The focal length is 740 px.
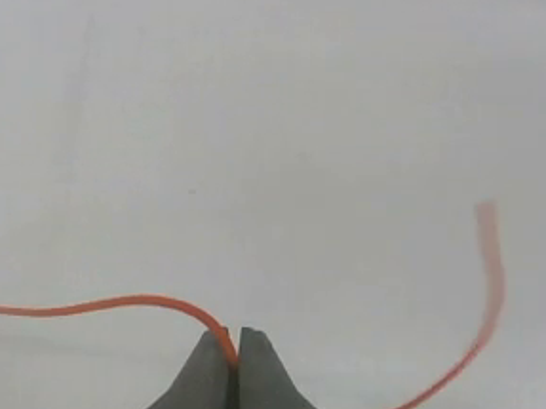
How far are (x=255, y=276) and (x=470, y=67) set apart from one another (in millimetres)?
171

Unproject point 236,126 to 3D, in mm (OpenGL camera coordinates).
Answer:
(-22, 47, -447)

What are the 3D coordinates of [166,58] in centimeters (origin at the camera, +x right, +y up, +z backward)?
(-6.8, 9.3, -47.3)

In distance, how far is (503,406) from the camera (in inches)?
14.53

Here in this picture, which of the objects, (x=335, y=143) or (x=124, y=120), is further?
(x=124, y=120)

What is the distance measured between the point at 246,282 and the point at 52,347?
12.0 cm

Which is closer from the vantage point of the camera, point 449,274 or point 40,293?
point 449,274

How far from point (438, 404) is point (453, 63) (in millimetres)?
193

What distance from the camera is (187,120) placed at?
0.45m

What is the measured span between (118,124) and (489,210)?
22.6 cm

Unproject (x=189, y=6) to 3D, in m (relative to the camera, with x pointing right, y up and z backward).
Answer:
(-0.055, 0.127, -0.484)

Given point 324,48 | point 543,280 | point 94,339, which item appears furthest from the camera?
point 324,48

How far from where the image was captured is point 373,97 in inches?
17.24

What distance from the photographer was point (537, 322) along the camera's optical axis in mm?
380

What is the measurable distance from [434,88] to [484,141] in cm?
4.3

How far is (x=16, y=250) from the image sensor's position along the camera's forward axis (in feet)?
1.47

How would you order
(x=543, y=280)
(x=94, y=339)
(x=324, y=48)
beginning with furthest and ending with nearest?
(x=324, y=48)
(x=94, y=339)
(x=543, y=280)

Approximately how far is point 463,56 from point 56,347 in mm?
289

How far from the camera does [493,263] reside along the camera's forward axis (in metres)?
0.39

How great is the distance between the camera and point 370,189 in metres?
0.42

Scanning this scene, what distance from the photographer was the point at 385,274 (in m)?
0.40

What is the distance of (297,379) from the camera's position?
390 millimetres

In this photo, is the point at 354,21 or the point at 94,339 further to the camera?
the point at 354,21
